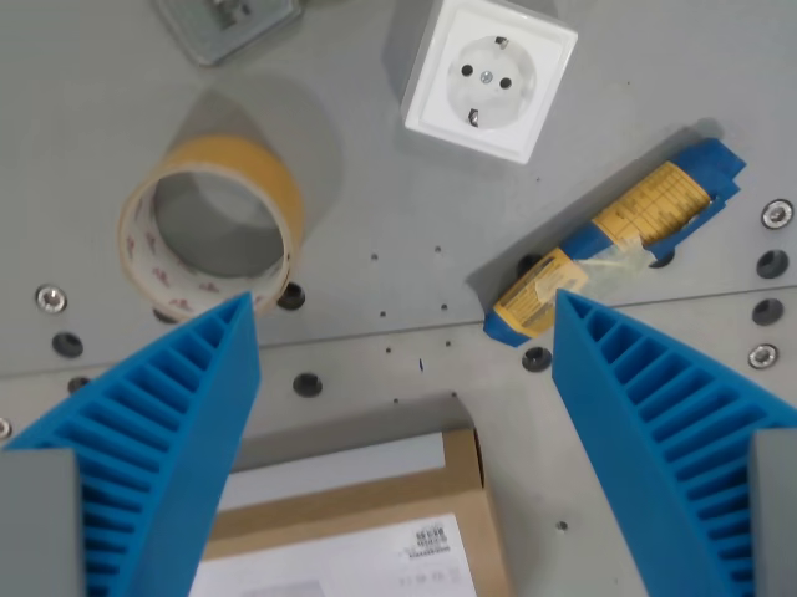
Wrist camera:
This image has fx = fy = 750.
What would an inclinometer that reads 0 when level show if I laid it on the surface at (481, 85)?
3°
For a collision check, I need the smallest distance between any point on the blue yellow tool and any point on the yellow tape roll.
4.2 inches
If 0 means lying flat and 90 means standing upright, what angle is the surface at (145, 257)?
89°
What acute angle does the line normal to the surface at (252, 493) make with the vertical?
87°
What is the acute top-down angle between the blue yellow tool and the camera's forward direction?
51°
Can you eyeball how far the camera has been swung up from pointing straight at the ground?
26°
